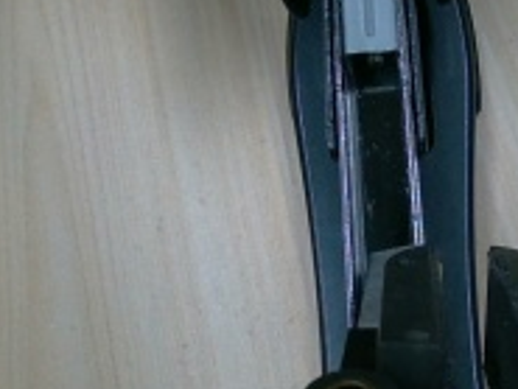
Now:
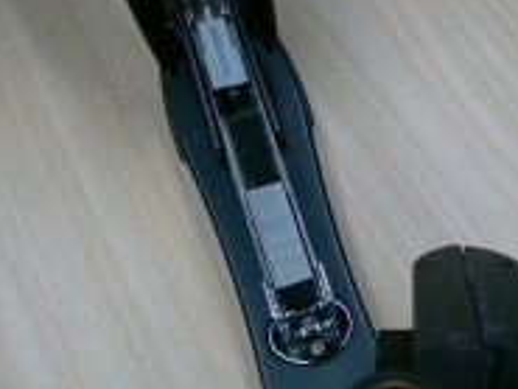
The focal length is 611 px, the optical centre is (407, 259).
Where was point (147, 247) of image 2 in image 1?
[228, 234]
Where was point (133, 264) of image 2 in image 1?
[207, 252]
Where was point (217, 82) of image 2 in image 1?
[353, 43]
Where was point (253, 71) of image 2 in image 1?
[407, 34]
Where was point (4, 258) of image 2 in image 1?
[64, 208]
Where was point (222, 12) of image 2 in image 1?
out of view
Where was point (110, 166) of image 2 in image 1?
[208, 113]
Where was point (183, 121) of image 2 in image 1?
[304, 76]
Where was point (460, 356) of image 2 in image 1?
on the gripper
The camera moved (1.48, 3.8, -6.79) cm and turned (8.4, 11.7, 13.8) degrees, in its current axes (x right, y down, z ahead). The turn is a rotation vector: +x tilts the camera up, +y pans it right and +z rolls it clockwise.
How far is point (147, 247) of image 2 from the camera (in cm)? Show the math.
Match in image 1: (228, 234)
Lens distortion: small
Without the rotation = (228, 234) rotated by (-8.4, -11.7, -13.8) degrees = (90, 389)
Disparity in y = 389 - 247 = 142 px
Pixels from centre = 389 - 259 = 130 px
Depth = (focal length * move down - pixels from centre * move ahead) / disparity = (611 * 3.8 - 130 * (-6.79)) / 142 = (2321.8 - (-882.7)) / 142 = 3204.5 / 142 = 22.6 cm
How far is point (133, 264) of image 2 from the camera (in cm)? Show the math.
Match in image 1: (207, 252)
Lens distortion: small
Without the rotation = (207, 252) rotated by (-8.4, -11.7, -13.8) degrees = (69, 415)
Disparity in y = 415 - 264 = 151 px
Pixels from centre = 415 - 259 = 156 px
Depth = (focal length * move down - pixels from centre * move ahead) / disparity = (611 * 3.8 - 156 * (-6.79)) / 151 = (2321.8 - (-1059.24)) / 151 = 3381.04 / 151 = 22.4 cm
